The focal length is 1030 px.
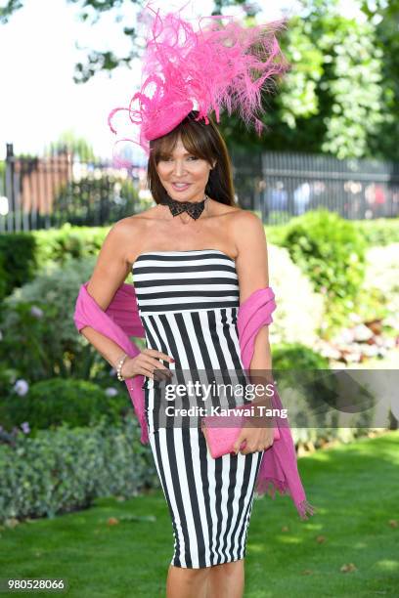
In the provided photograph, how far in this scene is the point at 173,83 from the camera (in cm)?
365

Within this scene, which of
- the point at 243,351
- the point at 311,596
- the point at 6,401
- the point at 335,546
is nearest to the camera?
the point at 243,351

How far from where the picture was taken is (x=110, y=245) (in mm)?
3727

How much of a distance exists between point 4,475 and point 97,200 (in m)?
8.50

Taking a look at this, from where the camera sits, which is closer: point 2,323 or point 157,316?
point 157,316

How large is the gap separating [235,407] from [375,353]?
8.92 metres

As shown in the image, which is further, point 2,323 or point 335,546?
point 2,323

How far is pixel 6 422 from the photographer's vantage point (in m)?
7.29

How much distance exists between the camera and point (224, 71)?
3.69 meters

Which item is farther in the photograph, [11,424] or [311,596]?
[11,424]

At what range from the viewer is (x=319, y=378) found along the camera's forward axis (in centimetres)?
946

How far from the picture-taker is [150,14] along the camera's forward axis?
3.84 m

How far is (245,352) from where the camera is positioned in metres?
3.51

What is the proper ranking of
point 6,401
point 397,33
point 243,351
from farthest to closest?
point 397,33 > point 6,401 > point 243,351

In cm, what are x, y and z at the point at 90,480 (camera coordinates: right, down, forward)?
(-77, 128, 726)

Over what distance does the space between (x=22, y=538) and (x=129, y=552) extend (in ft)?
2.33

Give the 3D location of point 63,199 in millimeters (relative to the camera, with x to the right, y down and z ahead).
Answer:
(-1944, -1414, 14609)

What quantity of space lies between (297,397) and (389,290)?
5425mm

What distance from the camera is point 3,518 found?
6.77 m

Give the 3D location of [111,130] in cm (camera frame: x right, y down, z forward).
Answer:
(-33, -64, 386)

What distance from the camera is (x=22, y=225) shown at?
45.6ft

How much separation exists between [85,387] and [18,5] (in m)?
5.20

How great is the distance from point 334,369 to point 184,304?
7.07 meters
